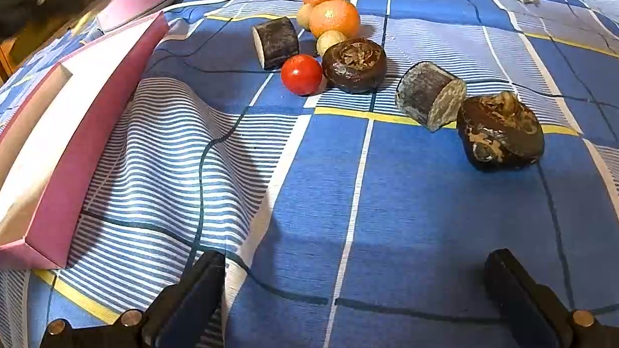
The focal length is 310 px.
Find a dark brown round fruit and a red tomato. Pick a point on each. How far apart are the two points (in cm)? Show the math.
Dark brown round fruit: pixel (355, 65), depth: about 18.3 cm
Red tomato: pixel (302, 74), depth: about 18.1 cm
Difference across the image: about 3.2 cm
Depth difference = 18.3 - 18.1 = 0.2 cm
Total distance = sqrt(difference across the image^2 + depth difference^2) = sqrt(3.2^2 + 0.2^2) = 3.2 cm
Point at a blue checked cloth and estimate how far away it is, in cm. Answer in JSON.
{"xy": [413, 212], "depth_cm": 12.9}
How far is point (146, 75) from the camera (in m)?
0.185
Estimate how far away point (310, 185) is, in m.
0.140
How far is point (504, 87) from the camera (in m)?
0.194
